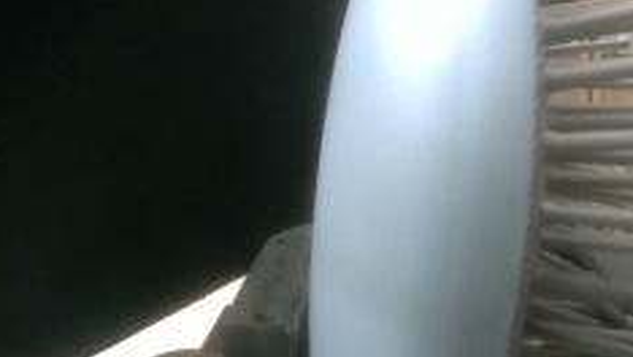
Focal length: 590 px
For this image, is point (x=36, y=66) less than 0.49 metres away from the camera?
no

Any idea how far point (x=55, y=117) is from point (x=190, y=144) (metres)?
0.279 metres

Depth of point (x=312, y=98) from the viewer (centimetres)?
152.7 centimetres

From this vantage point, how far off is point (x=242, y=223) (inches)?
58.1 inches

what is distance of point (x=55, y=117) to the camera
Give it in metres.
1.184 metres

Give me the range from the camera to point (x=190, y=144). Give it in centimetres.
136.0 centimetres

